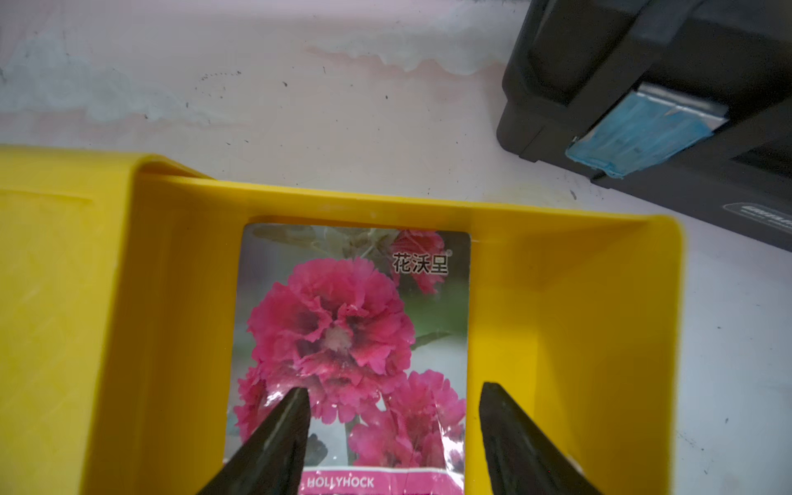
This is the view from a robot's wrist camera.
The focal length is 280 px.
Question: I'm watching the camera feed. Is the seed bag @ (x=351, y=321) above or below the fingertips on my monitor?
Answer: above

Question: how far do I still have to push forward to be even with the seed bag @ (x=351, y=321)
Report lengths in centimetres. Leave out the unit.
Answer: 3.7

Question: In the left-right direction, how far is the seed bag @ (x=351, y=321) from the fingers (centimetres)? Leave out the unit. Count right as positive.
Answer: -2.0

